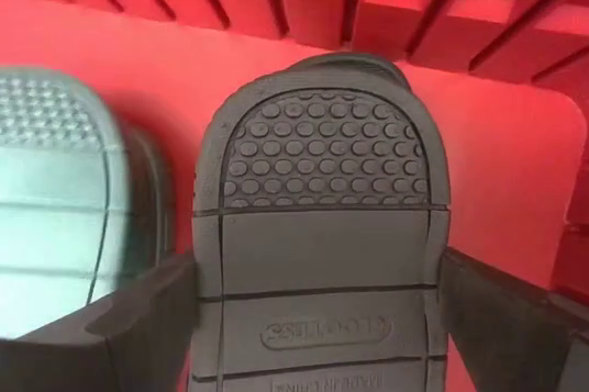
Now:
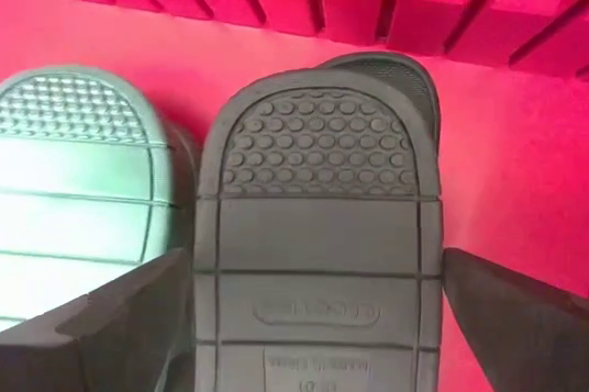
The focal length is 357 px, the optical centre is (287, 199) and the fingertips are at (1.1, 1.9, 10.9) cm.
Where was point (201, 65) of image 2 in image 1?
[163, 68]
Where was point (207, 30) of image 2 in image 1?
[169, 32]
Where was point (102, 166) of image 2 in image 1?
[53, 172]
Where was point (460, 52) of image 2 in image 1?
[422, 57]
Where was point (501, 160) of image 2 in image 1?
[468, 164]
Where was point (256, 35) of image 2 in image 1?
[221, 38]
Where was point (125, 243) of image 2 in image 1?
[78, 253]
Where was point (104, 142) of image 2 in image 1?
[56, 147]
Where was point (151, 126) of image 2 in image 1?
[107, 130]
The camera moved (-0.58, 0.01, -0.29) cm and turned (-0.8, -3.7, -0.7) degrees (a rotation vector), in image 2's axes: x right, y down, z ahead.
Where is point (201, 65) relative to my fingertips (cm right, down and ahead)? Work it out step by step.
Match in image 1: (163, 68)
Lens distortion: small
Without the rotation = (163, 68) rotated by (0.8, 3.7, 0.7) degrees = (189, 64)
Parallax in x = 189 − 201 = -12 px
Pixels from centre = 189 − 287 = -98 px
Depth = (focal length × move right − pixels from centre × move ahead) ÷ parallax = (357 × (-0.58) − (-98) × (-0.29)) ÷ (-12) = (-207.06 − 28.42) ÷ (-12) = -235.48 ÷ (-12) = 19.6 cm
Right of the camera = (x − centre x) × depth ÷ focal length = (201 − 287) × 19.6 ÷ 357 = -4.7 cm
Down from the camera = (y − centre y) × depth ÷ focal length = (65 − 199) × 19.6 ÷ 357 = -7.4 cm
From the fingertips = (right, down, depth) − fingertips = (-4.7, -7.4, 19.6) − (1.1, 1.9, 10.9) = (-5.8, -9.3, 8.7) cm
Between the fingers? no
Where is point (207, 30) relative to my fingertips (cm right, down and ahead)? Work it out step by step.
Match in image 1: (169, 32)
Lens distortion: small
Without the rotation = (169, 32) rotated by (0.8, 3.7, 0.7) degrees = (195, 28)
Parallax in x = 195 − 207 = -12 px
Pixels from centre = 195 − 287 = -92 px
Depth = (focal length × move right − pixels from centre × move ahead) ÷ parallax = (357 × (-0.58) − (-92) × (-0.29)) ÷ (-12) = (-207.06 − 26.68) ÷ (-12) = -233.74 ÷ (-12) = 19.5 cm
Right of the camera = (x − centre x) × depth ÷ focal length = (207 − 287) × 19.5 ÷ 357 = -4.4 cm
Down from the camera = (y − centre y) × depth ÷ focal length = (30 − 199) × 19.5 ÷ 357 = -9.2 cm
From the fingertips = (right, down, depth) − fingertips = (-4.4, -9.2, 19.5) − (1.1, 1.9, 10.9) = (-5.5, -11.1, 8.6) cm
Between the fingers? no
